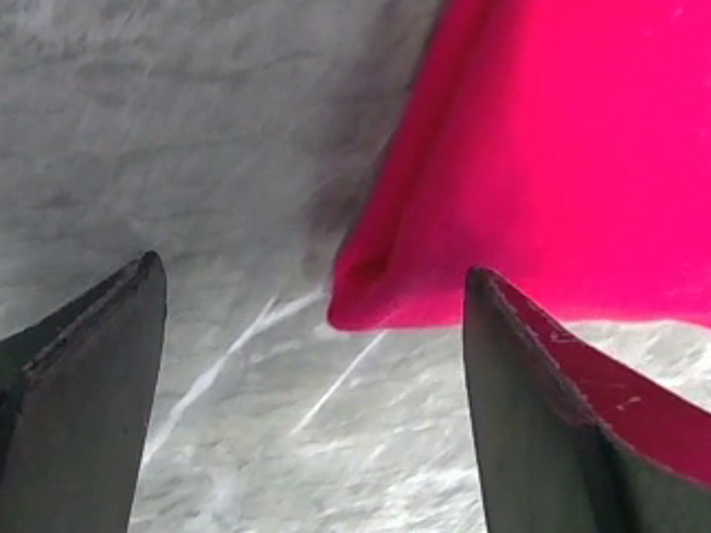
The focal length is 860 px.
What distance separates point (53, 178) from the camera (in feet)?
0.44

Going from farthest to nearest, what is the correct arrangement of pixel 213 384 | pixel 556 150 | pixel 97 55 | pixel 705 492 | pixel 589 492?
pixel 213 384, pixel 556 150, pixel 97 55, pixel 589 492, pixel 705 492

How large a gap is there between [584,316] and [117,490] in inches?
4.04

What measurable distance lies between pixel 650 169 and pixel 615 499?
0.342 ft

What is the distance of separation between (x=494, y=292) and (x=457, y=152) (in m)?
0.03

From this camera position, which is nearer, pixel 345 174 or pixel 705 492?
pixel 705 492

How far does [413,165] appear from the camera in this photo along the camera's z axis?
15.2 centimetres

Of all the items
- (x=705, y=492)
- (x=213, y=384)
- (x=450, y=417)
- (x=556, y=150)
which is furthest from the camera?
(x=450, y=417)

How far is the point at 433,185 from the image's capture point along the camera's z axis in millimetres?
150

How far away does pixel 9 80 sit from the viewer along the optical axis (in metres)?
0.12

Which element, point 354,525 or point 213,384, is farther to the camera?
point 354,525

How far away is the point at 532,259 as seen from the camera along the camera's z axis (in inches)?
6.53

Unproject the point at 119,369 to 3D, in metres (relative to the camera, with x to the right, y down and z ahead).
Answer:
(-0.034, 0.015, 0.124)

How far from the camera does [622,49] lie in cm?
14.1

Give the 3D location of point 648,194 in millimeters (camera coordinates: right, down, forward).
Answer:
(56, -14, 164)

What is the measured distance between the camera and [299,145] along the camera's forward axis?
0.480ft

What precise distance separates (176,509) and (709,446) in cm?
14.7

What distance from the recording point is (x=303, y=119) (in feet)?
0.47

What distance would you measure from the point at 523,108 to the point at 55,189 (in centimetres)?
7.7

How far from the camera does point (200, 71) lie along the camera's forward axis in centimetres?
13.0

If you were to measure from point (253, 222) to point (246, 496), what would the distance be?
0.267 ft

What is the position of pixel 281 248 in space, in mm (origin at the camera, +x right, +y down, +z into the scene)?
(-14, -4, 160)
